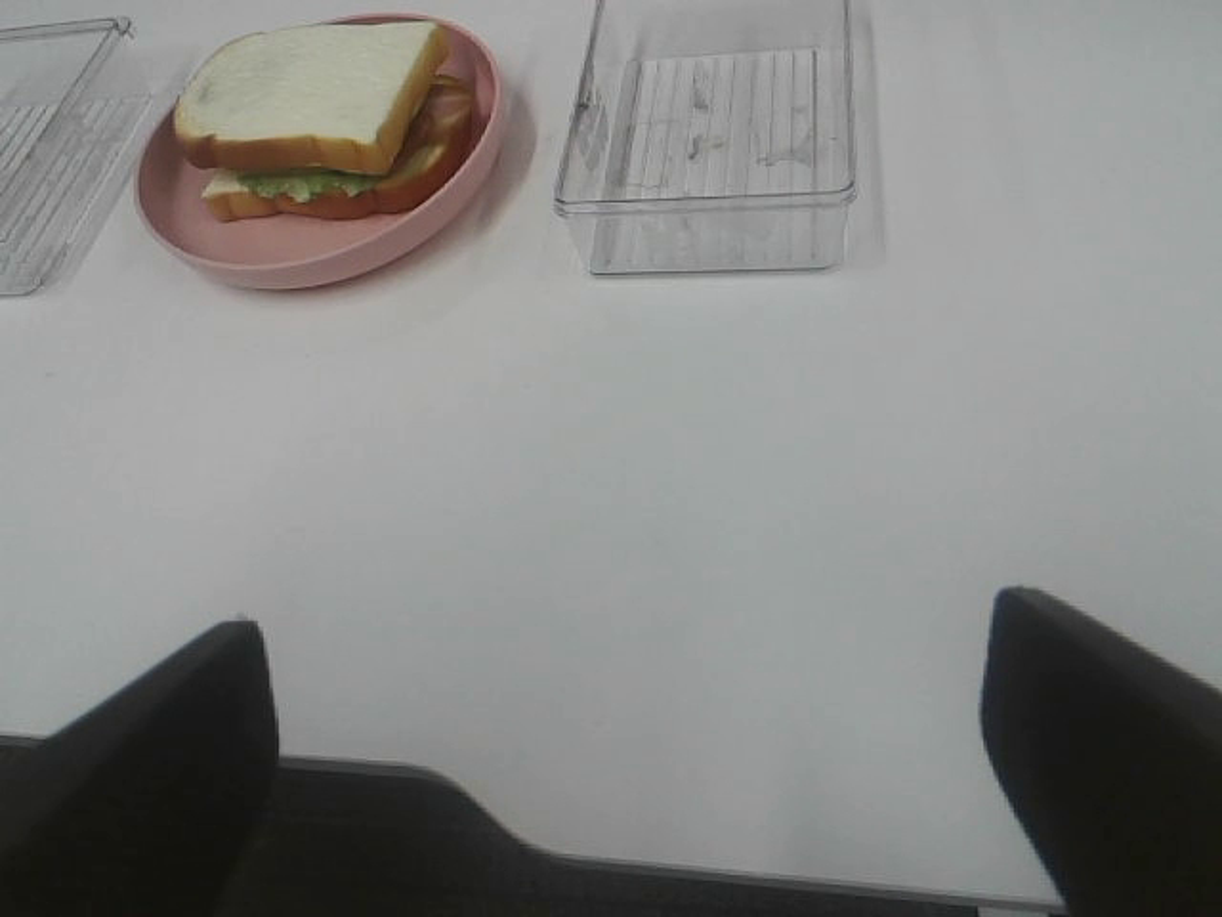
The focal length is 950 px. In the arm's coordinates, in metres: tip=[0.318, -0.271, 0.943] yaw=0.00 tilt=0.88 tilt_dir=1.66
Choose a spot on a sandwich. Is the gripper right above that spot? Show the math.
Sandwich: pixel (316, 119)
Where the gripper would land: (665, 851)
Offset right in the image ≈ -0.167 m
Offset up in the image ≈ 0.341 m
Image right, in the arm's axes = (cos(yaw), sin(yaw)) = (cos(0.00), sin(0.00)) = (1.000, 0.000)
Image up, in the arm's axes = (-sin(yaw), cos(yaw)) = (0.000, 1.000)
Move = offset right × image right + offset up × image up = -0.167 × (1.000, 0.000) + 0.341 × (0.000, 1.000) = (-0.167, 0.341) m
Goal = tip + move = (0.318, -0.271) + (-0.167, 0.341) = (0.151, 0.070) m
Length of the move = √((-0.167)² + 0.341²) = 0.380 m
Lined up (within 0.02 m)? 0.380 ≥ 0.02, so no
